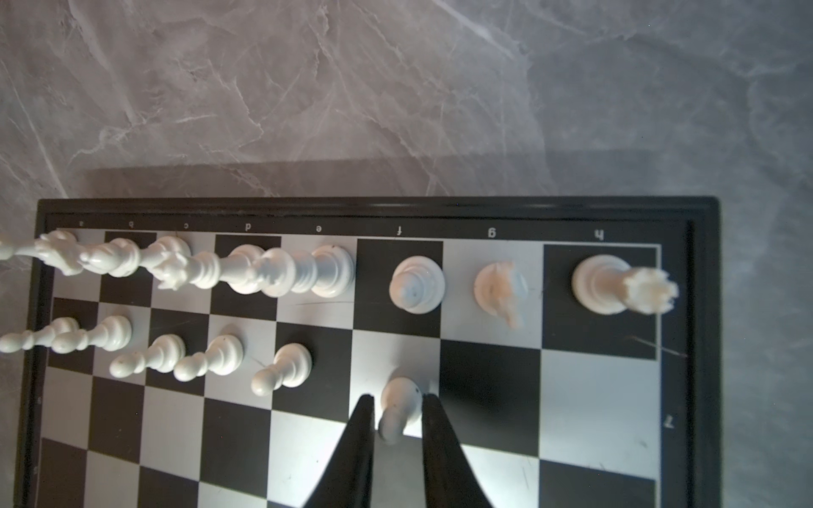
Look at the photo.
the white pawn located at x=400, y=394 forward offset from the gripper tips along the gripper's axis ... 0.008 meters
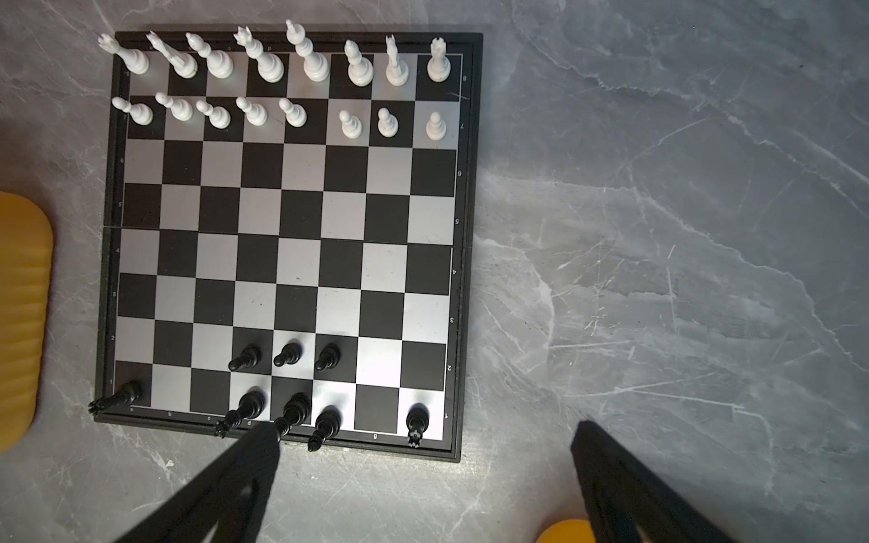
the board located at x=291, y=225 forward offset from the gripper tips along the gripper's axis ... 0.177 meters
